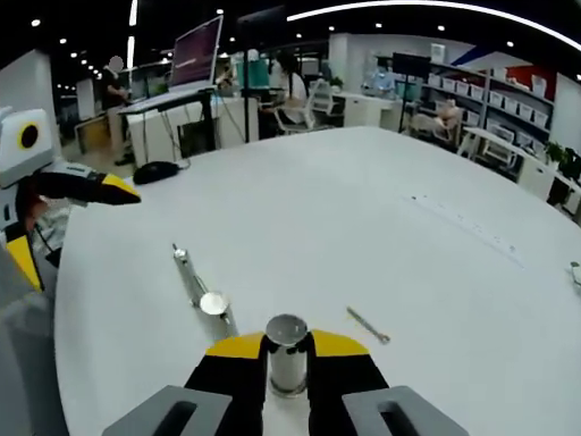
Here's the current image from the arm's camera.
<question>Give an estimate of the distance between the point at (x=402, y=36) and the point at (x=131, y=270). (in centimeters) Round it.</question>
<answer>639 cm</answer>
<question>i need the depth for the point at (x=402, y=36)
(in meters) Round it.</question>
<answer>3.99 m</answer>
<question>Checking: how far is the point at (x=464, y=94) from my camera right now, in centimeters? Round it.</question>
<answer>342 cm</answer>
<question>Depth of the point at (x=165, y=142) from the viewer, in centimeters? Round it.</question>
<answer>179 cm</answer>
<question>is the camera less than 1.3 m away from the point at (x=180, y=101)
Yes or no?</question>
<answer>yes</answer>
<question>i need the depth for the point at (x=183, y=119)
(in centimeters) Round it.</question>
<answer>176 cm</answer>
